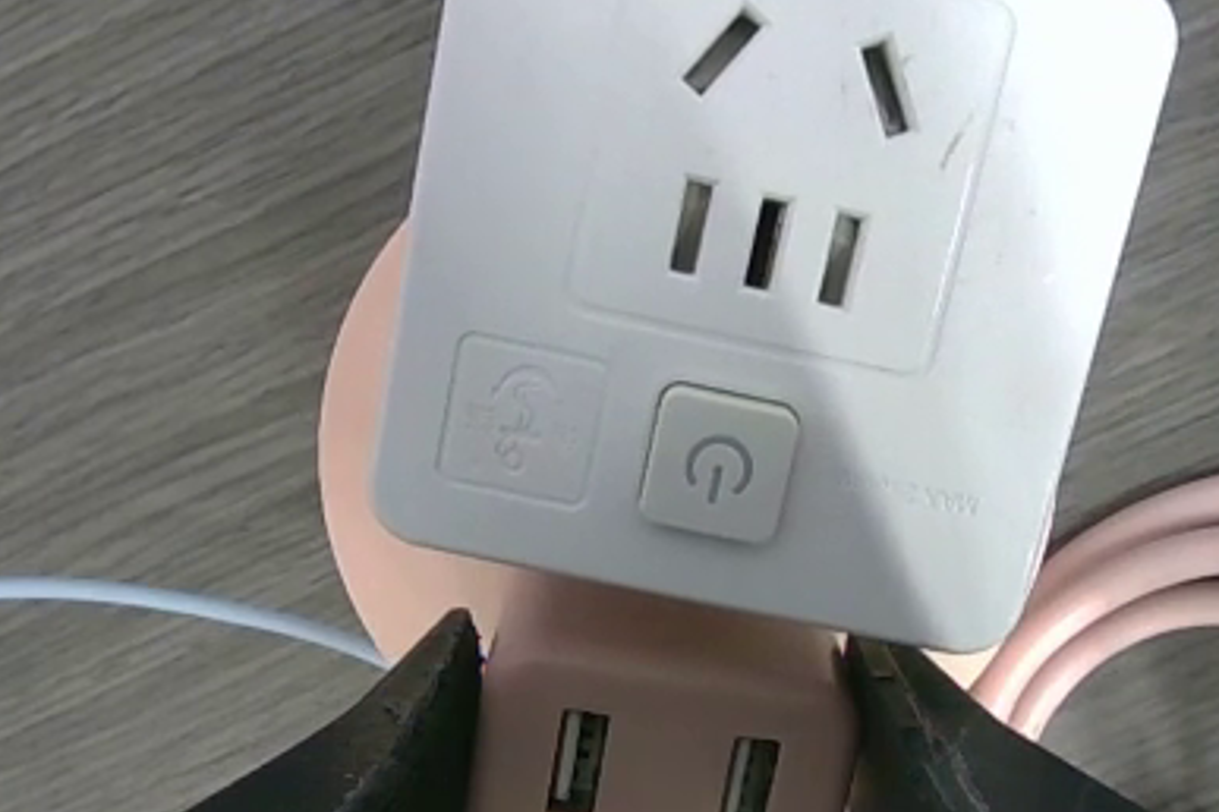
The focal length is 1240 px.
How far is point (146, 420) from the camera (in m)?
0.194
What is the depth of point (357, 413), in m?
0.169
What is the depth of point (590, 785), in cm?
12.5
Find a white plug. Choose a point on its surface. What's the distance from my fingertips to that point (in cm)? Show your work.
Where the fingertips would meet: at (677, 646), depth: about 14.9 cm
White plug: at (782, 171), depth: about 10.0 cm
Ahead = object depth - fingertip depth = 10.0 - 14.9 = -4.9 cm
Right of the fingertips: about 1.0 cm
Down from the fingertips: about -4.4 cm
Total distance = sqrt(ahead^2 + right^2 + down^2) = sqrt((-4.9)^2 + 1.0^2 + (-4.4)^2) = 6.7 cm
